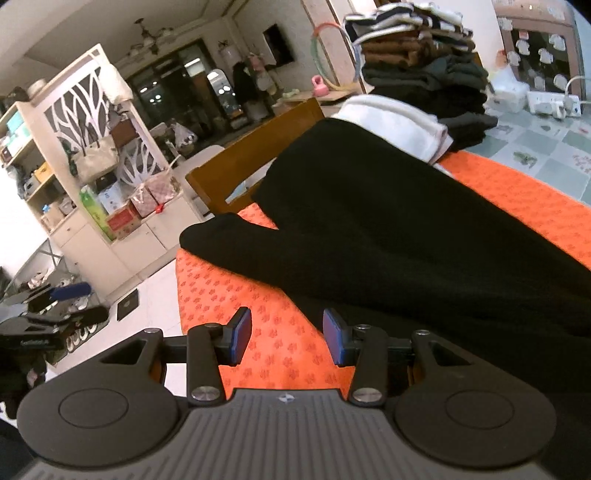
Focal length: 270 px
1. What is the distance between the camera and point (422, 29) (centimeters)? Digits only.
32.9
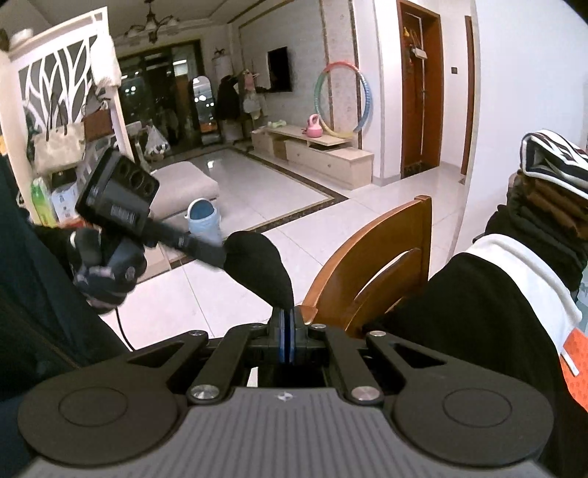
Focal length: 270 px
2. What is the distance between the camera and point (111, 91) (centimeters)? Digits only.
132.3
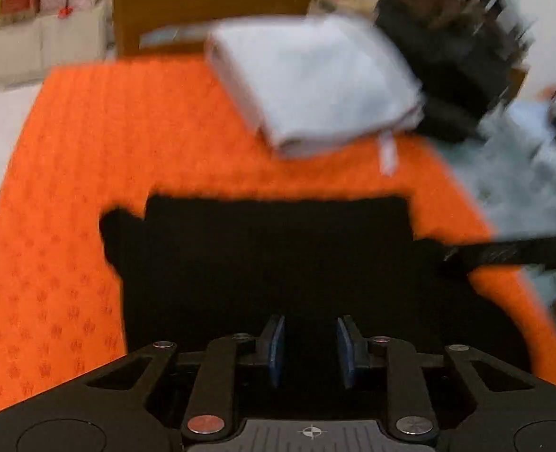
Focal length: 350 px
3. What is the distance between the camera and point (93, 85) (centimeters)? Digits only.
43.6
